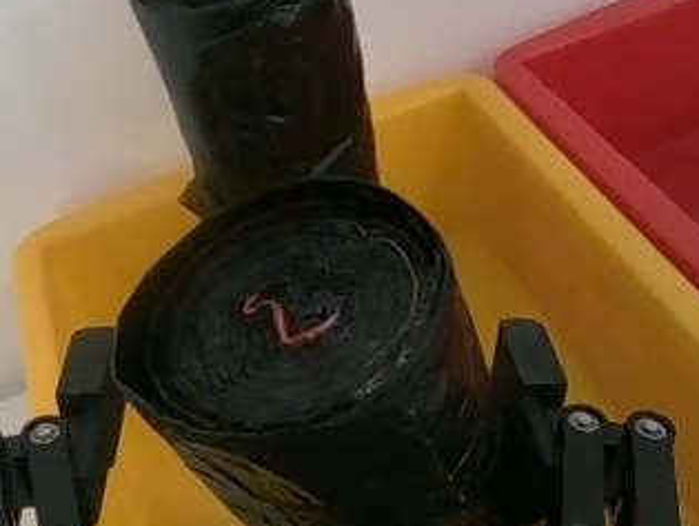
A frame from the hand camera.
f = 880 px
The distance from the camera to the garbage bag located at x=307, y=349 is 12.0 cm.
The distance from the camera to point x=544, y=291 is 30.6 cm.
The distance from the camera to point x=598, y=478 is 13.8 cm.
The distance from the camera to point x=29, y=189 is 29.2 cm.
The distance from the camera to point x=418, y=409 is 11.9 cm.
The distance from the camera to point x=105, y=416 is 14.8 cm.
